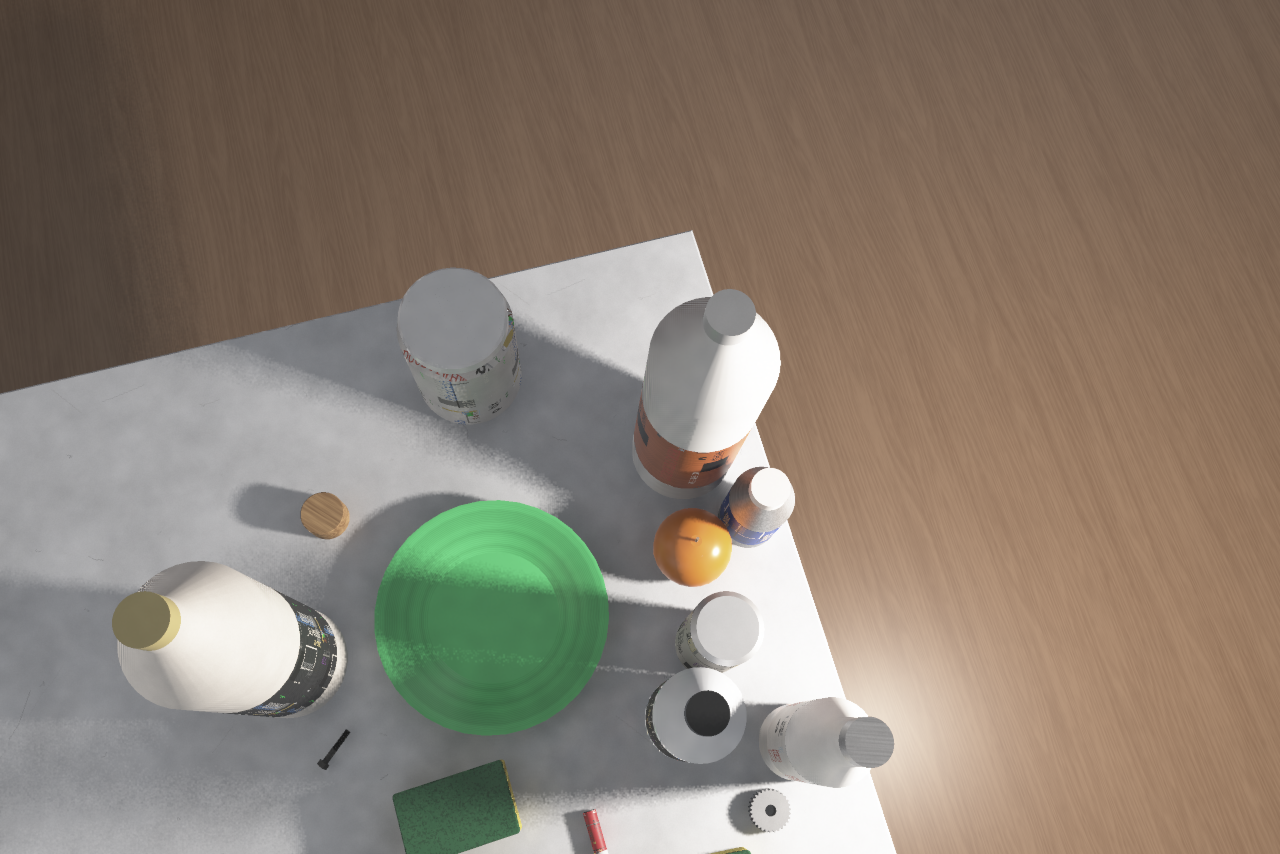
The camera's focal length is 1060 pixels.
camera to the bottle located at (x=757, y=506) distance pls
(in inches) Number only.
31.8
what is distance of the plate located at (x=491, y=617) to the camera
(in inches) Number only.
34.4
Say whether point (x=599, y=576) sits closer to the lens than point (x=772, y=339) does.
No.
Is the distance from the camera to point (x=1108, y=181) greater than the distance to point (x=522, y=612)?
Yes.
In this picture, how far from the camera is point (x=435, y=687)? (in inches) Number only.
33.4
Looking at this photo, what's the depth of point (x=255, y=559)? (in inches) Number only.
34.7
